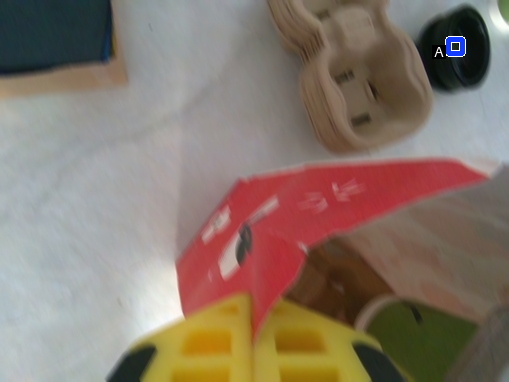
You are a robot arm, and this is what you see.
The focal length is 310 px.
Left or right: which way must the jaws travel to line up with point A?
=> right
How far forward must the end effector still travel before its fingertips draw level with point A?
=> approximately 34.1 centimetres
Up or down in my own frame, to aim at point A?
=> up
